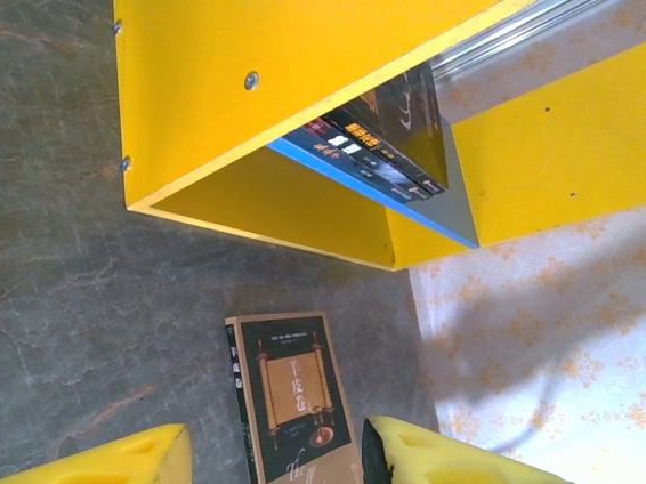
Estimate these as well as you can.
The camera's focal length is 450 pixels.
**Should the gripper move down or up in the image to stay away from the top black book near [393, 119]?**
Down.

**Hey, the gripper's getting a bit close to the top black book near [393, 119] — which way should it scoot sideways to line up?**
Right.

**Tell me: which way should the gripper move sideways to line up with the dark paperback near [305, 465], left or right?**
Right.

**Toward the dark paperback near [305, 465], does the top black book near [393, 119] need to move up or down in the image?**
Down.

